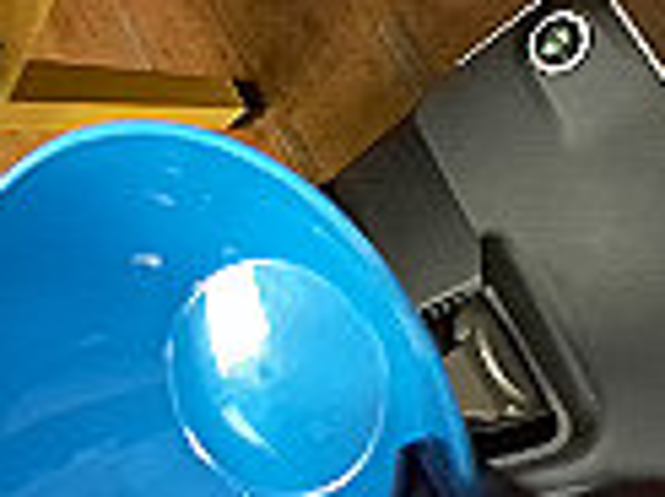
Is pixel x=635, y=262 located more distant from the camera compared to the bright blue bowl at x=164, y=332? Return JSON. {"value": true}
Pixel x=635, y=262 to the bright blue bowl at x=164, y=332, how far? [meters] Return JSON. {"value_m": 0.421}
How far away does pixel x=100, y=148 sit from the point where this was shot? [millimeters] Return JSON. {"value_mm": 118}
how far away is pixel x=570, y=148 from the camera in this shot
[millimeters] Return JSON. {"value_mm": 462}
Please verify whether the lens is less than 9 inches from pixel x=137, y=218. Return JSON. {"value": true}
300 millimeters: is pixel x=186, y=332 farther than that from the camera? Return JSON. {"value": false}
